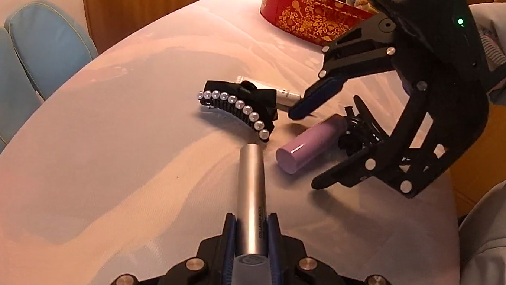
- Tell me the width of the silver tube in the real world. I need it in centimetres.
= 1.6
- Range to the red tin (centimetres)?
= 28.6
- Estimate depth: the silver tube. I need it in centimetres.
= 12.8
